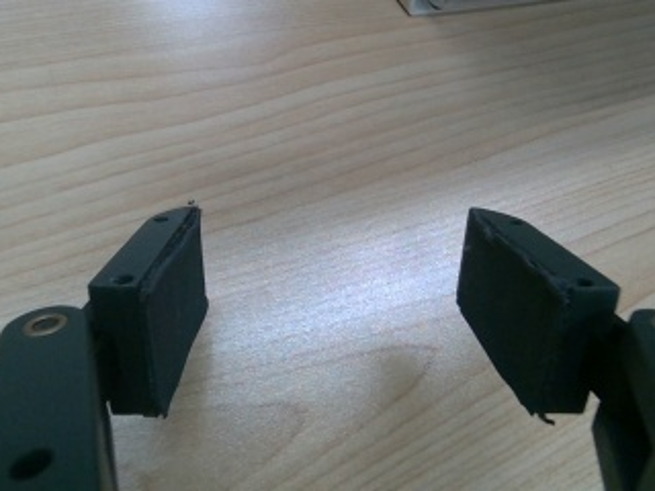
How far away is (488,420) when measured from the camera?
115 mm

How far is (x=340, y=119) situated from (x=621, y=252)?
0.105 m

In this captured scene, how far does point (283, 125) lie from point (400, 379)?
0.093m

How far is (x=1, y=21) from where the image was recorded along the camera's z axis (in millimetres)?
158

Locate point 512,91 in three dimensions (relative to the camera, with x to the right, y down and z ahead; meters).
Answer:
(0.076, -0.064, 0.187)

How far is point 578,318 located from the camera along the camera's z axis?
0.234 feet

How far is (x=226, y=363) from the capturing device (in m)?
0.111

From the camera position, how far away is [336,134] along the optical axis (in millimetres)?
157

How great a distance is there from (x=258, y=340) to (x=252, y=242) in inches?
1.18

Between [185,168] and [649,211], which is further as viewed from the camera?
[649,211]

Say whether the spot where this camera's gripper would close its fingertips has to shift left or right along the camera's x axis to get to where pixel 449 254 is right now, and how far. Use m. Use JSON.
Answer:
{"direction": "right", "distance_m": 0.038}

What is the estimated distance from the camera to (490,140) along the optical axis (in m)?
0.170

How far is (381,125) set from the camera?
0.164 meters

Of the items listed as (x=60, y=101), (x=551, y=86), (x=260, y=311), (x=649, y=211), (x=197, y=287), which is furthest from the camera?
(x=551, y=86)

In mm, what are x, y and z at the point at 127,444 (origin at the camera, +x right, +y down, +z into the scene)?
(-45, 45, 97)

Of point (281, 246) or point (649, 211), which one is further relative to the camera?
point (649, 211)

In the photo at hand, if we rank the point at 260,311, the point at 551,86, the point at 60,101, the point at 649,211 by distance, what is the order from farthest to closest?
the point at 551,86 → the point at 649,211 → the point at 60,101 → the point at 260,311

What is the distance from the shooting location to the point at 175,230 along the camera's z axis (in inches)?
3.40

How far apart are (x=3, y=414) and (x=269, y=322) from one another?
7.2 centimetres

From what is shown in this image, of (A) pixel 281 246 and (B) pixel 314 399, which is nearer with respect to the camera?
(B) pixel 314 399

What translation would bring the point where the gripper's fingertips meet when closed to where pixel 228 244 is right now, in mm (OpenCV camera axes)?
(-28, 4, 20)

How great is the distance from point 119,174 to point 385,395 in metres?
0.101

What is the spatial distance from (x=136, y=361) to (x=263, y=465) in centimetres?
4.7

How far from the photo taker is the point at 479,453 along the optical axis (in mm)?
110

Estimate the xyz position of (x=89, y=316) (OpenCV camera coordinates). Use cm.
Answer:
(-3.8, 1.1, 6.9)

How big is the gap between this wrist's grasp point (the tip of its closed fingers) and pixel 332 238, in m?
0.027

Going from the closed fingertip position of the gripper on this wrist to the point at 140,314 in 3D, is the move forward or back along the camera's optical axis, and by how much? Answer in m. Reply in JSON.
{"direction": "back", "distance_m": 0.041}
